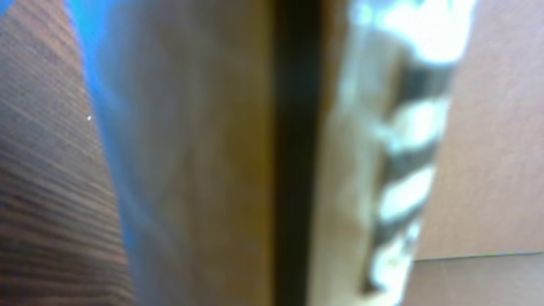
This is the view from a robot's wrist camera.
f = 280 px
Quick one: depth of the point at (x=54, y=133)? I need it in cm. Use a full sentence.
From the viewpoint of this photo, the point at (x=54, y=133) is 12.2 cm away.
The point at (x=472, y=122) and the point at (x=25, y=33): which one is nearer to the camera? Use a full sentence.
Comparing how far the point at (x=472, y=122) and the point at (x=25, y=33) are from the camera, the nearer is the point at (x=25, y=33).
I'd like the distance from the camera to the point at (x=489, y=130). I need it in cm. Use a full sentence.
The depth at the point at (x=489, y=130) is 29.1 cm.
